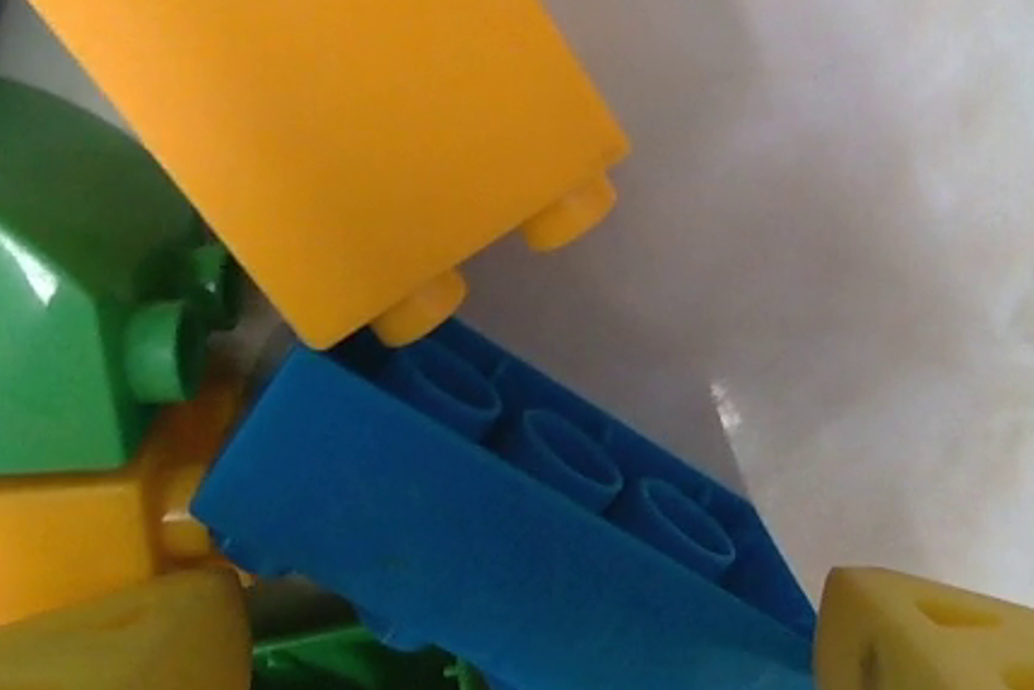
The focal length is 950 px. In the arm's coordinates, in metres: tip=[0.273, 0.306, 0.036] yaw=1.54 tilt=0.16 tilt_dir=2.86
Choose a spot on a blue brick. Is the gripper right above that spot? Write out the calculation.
Blue brick: pixel (480, 548)
Spot straight below the gripper: (534, 614)
Error right in the picture ≈ -0.005 m
Error up in the picture ≈ 0.010 m
Picture right, in the arm's axes = (cos(yaw), sin(yaw)) = (cos(1.54), sin(1.54)) = (0.031, 1.000)
Picture up, in the arm's axes = (-sin(yaw), cos(yaw)) = (-1.000, 0.031)
Move = error right * picture right + error up * picture up = -0.005 * (0.031, 1.000) + 0.010 * (-1.000, 0.031) = (-0.010, -0.005) m
Target = tip + move = (0.273, 0.306) + (-0.010, -0.005) = (0.263, 0.301) m
Length of the move = sqrt((-0.010)^2 + (-0.005)^2) = 0.011 m
Lined up (within 0.02 m)? 0.011 < 0.02, so yes
